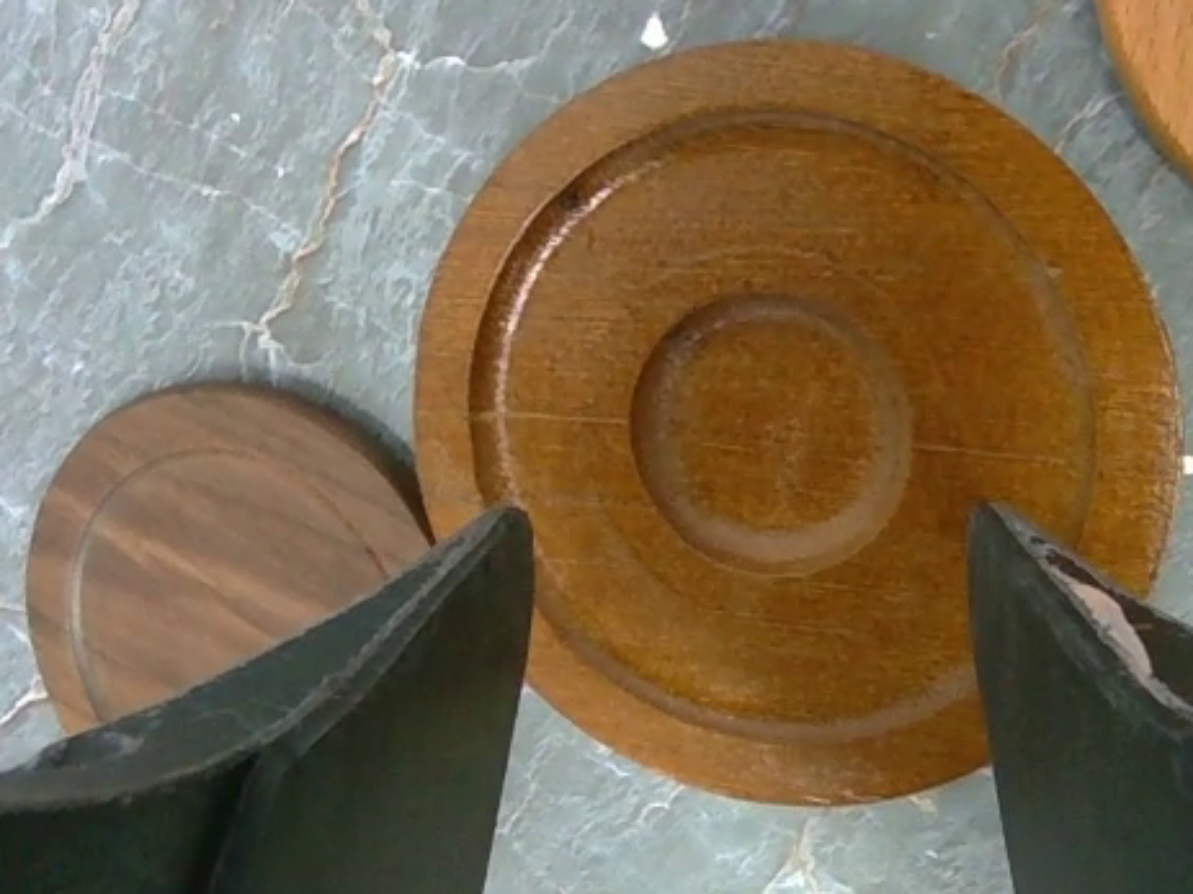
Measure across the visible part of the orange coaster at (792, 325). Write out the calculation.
Actual size: about 10.7 cm
Opposite edges: (537, 684), (1039, 142)
Apparent size = sqrt((1039 - 537)^2 + (684 - 142)^2) = 739 px
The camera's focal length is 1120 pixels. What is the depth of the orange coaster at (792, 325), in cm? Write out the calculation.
Depth = focal length * actual size / apparent size = 1120 * 10.7 / 739 = 16.2 cm
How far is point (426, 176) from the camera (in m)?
0.173
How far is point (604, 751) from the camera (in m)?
0.184
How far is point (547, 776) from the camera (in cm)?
18.7
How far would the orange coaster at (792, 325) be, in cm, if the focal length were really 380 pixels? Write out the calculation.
Depth = focal length * actual size / apparent size = 380 * 10.7 / 739 = 5.5 cm
